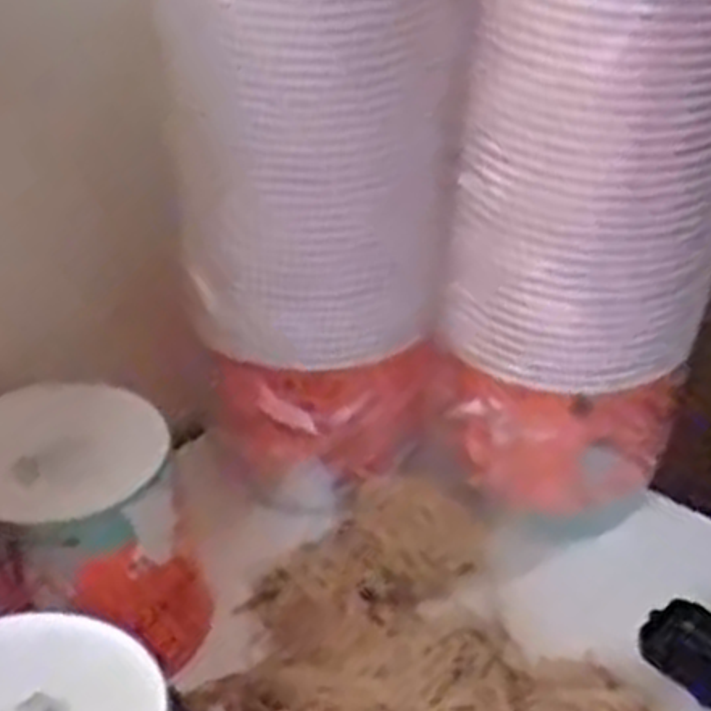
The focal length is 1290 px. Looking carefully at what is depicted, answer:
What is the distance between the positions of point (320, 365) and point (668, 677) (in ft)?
0.928

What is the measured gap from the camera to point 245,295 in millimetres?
785

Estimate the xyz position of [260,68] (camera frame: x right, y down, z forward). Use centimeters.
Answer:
(-5.0, -15.0, 69.9)

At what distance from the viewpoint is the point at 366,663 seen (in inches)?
26.59

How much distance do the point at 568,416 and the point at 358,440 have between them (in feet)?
0.435

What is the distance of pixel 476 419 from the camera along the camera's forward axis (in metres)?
0.795

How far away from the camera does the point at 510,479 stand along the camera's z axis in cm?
80.5

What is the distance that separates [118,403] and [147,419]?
0.061 ft

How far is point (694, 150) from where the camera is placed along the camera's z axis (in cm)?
72.5

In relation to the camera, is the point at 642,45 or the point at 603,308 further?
the point at 603,308

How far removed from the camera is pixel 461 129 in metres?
0.718

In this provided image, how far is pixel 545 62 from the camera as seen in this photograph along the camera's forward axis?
692mm

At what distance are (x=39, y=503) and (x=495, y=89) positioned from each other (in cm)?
34.2

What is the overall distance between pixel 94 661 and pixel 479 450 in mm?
301

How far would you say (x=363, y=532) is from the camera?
0.770m

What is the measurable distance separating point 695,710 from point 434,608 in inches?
6.45

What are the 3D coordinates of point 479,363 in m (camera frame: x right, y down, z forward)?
(0.076, 0.005, 0.786)

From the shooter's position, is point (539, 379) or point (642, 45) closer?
point (642, 45)

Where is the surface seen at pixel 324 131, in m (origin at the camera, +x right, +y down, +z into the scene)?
(-0.016, -0.121, 0.718)

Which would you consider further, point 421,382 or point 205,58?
point 421,382

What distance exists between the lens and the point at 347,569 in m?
0.741
